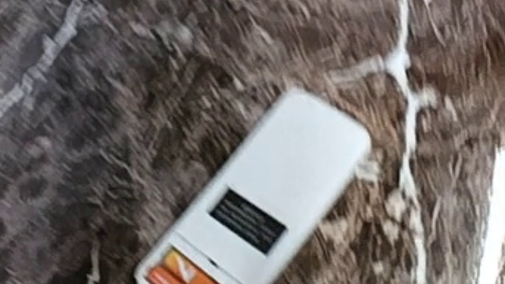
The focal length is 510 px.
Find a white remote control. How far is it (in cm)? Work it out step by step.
Pixel: (261, 206)
Edge pixels: (212, 178), (298, 250)
Size in pixels = sqrt((298 - 212)**2 + (250 - 178)**2) = 112 px
Actual size ~ 5.5 cm
Depth = focal length * actual size / size in pixels = 510 * 5.5 / 112 = 25.0 cm
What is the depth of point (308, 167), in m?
0.242
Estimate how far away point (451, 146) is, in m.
0.249
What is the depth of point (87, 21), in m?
0.341
